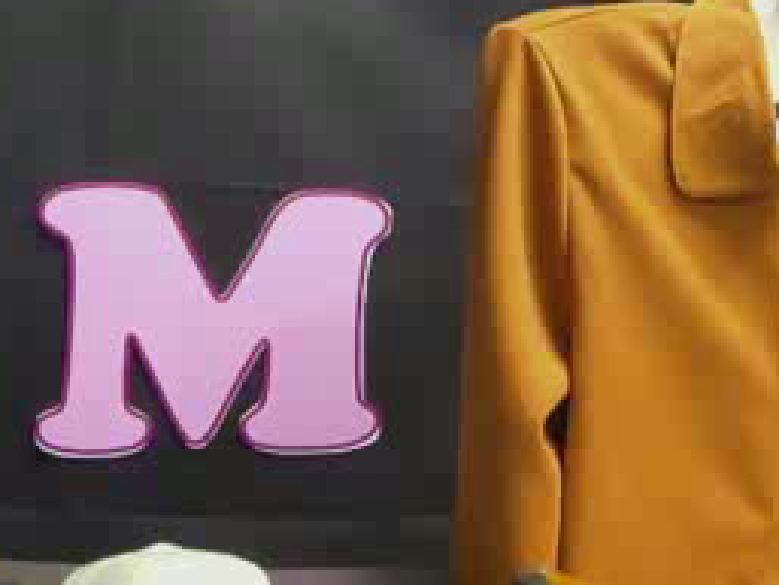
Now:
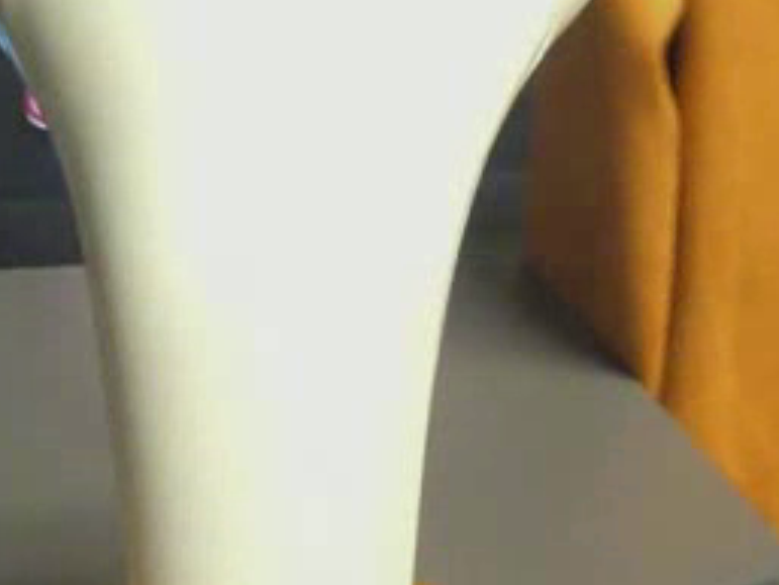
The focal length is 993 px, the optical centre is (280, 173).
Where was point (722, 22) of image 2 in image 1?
[600, 401]
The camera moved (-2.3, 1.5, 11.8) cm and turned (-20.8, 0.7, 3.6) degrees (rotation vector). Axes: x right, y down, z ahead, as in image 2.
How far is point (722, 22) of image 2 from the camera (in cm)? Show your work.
Same point in image 1: (600, 401)
Lens distortion: too large to triangulate
Depth ≈ 37.8 cm
